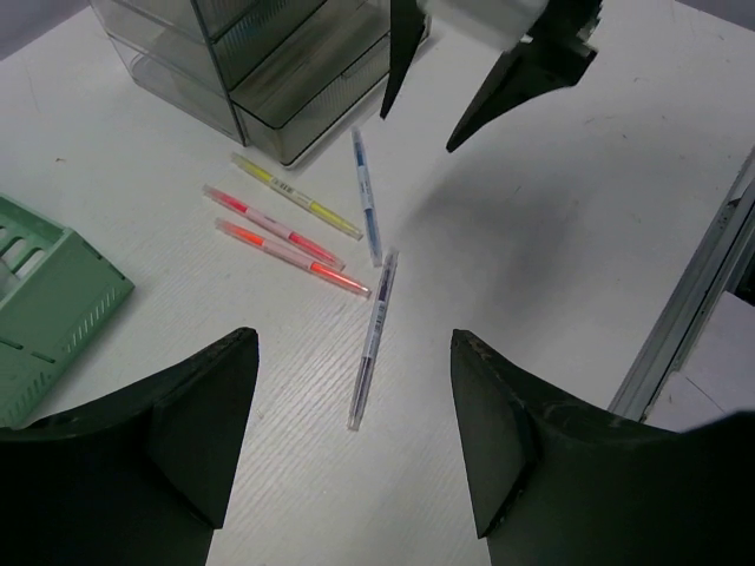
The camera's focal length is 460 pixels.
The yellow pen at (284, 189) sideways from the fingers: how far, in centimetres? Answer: left 7.3 centimetres
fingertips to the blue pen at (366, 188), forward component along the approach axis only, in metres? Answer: 0.257 metres
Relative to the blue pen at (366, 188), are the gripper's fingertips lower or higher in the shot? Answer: lower
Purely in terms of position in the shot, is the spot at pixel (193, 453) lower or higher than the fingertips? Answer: lower
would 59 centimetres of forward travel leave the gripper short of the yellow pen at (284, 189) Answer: no
